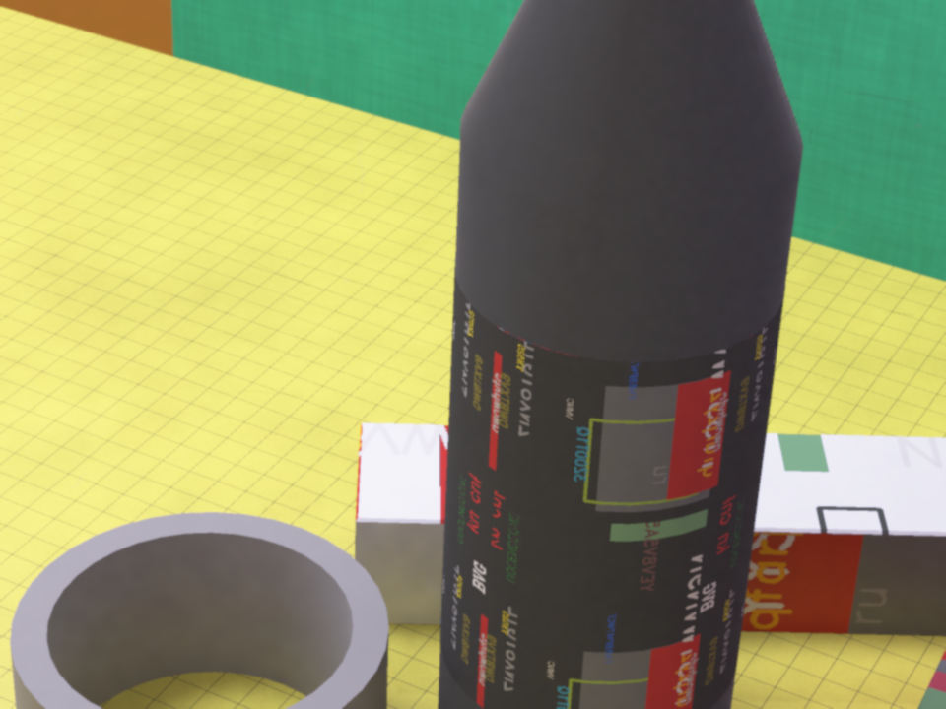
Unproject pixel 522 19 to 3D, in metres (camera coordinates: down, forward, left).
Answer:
(-0.072, 0.509, -0.011)

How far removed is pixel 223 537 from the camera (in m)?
0.627

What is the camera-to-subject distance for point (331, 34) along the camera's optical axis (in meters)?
1.218

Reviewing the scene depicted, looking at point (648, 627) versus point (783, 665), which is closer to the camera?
point (648, 627)

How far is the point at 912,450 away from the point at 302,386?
20.1cm

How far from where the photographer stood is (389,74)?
1212mm

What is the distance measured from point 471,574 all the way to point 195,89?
422 mm

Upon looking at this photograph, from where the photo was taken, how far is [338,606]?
61.4 cm

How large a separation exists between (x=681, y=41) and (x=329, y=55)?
74.9 cm

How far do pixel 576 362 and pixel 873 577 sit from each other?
18.2cm

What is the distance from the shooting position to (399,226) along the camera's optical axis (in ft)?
2.819

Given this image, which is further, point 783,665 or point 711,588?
point 783,665

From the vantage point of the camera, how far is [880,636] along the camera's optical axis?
0.676 metres

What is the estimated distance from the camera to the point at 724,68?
496 mm

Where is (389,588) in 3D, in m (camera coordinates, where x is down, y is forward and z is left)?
(0.065, 0.664, 0.023)

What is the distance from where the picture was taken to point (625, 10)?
0.489 m

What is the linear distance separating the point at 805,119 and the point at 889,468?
450 mm

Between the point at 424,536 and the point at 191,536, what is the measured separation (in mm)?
67

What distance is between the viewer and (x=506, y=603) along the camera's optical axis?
56.2 centimetres

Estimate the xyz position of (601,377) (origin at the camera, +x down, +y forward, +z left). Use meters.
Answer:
(0.005, 0.518, -0.028)
